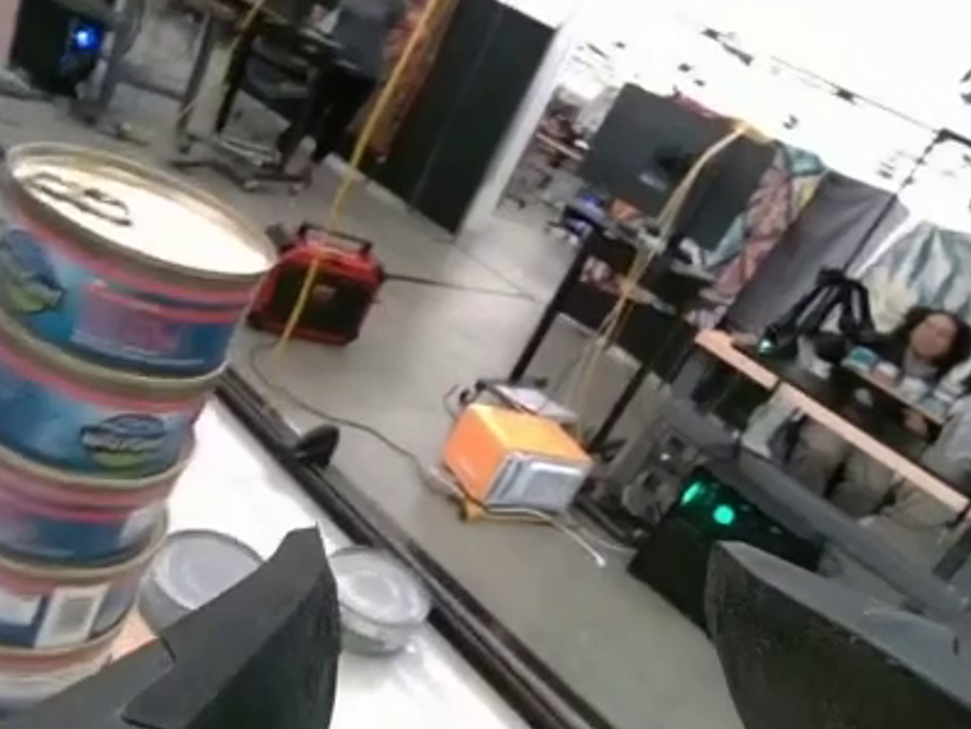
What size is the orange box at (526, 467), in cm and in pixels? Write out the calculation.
Physical span ≈ 52.0 cm
Endpoints: (454, 431), (576, 492)
Span in pixels = √((576 − 454)² + (492 − 431)²) = 136 px
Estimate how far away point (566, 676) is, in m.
2.227
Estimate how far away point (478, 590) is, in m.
2.388
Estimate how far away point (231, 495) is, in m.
0.666
